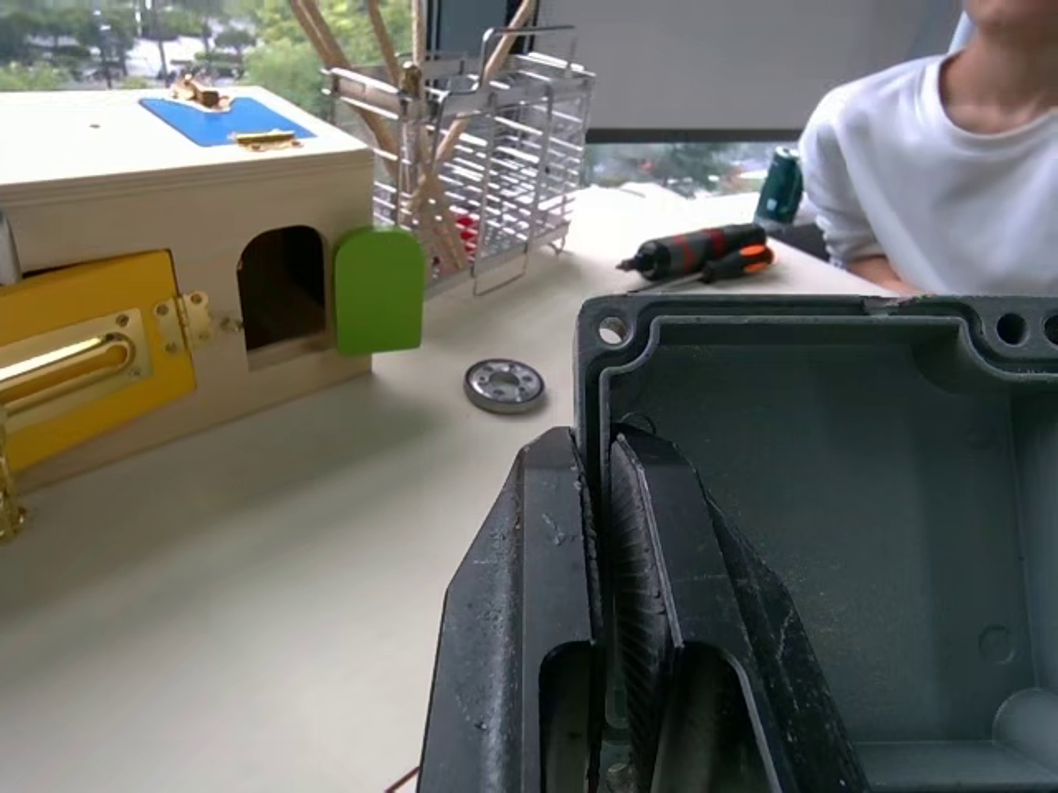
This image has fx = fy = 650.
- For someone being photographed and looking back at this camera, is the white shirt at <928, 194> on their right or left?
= left
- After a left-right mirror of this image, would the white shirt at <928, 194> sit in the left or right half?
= left
